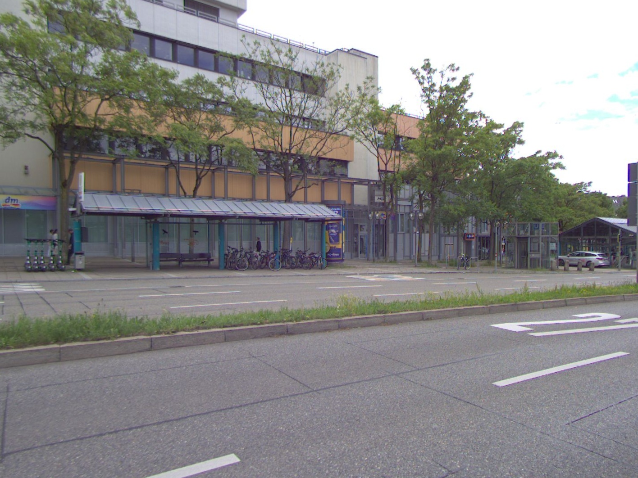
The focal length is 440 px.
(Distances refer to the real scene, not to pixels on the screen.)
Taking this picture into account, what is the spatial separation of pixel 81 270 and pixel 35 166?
46.4 ft

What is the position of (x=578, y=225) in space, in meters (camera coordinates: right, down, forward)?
(25.11, -1.24, 42.57)

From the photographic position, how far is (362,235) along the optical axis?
138ft

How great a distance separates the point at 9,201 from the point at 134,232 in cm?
742

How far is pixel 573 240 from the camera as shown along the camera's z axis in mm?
43012

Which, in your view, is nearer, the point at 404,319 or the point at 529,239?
the point at 404,319

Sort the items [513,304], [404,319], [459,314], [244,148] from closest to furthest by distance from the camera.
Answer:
[404,319] → [459,314] → [513,304] → [244,148]

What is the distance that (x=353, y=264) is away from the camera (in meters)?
27.8

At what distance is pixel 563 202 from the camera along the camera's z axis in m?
53.8

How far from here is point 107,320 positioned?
5.67m

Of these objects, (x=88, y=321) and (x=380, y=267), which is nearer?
(x=88, y=321)

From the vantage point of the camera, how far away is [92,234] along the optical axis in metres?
28.5

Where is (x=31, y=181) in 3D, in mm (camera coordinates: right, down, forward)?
(-18165, -3505, 28416)

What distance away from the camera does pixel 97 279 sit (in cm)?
1656

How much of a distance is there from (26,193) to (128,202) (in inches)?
349

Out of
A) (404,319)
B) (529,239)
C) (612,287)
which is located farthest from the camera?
(529,239)

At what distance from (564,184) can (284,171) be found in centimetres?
3825

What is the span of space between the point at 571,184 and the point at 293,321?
55.0 metres

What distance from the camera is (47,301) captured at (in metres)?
10.3

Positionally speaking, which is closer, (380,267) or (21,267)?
(21,267)

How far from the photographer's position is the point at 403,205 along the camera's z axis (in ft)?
147

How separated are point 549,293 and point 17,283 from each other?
52.9 feet

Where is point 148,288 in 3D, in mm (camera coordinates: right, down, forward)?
(-5188, 1466, 13602)
